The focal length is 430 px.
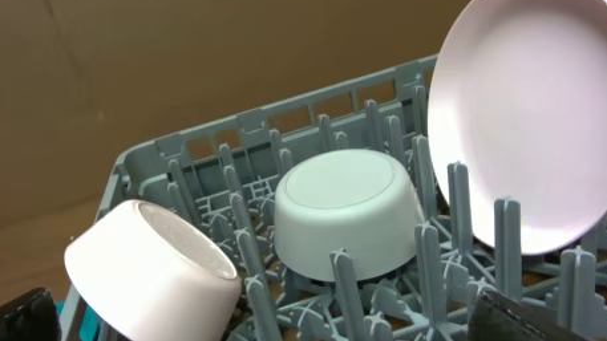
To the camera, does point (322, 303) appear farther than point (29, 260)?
No

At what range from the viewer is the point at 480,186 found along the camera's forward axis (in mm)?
348

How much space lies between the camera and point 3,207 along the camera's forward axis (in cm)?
58.5

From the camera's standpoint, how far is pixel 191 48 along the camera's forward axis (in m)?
0.543

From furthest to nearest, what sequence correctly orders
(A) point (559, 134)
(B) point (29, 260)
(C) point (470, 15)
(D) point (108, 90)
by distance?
(D) point (108, 90)
(B) point (29, 260)
(C) point (470, 15)
(A) point (559, 134)

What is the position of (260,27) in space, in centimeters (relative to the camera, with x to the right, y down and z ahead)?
(-5.6, -18.6, 55.0)

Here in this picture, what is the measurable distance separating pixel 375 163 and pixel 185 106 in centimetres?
34.2

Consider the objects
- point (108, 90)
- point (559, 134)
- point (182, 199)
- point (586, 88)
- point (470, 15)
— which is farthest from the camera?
point (108, 90)

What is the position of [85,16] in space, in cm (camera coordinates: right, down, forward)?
(-26.8, -19.0, 49.9)

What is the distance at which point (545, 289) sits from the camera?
0.988 ft

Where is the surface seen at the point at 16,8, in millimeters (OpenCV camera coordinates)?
(-346, -195, 479)

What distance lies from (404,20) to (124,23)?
36.5cm

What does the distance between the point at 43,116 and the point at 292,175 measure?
40.3 centimetres

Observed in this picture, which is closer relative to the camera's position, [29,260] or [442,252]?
[442,252]

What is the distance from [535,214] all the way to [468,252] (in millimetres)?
58

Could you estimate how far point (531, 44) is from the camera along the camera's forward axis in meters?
0.306

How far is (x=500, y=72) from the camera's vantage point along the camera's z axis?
1.103 feet

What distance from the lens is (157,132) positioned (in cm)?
58.3

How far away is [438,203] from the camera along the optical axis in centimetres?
39.5

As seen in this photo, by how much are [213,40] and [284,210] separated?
32.5 cm

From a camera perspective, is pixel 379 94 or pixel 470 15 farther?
pixel 379 94

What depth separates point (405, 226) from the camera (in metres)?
0.292

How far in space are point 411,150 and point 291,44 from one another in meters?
0.218
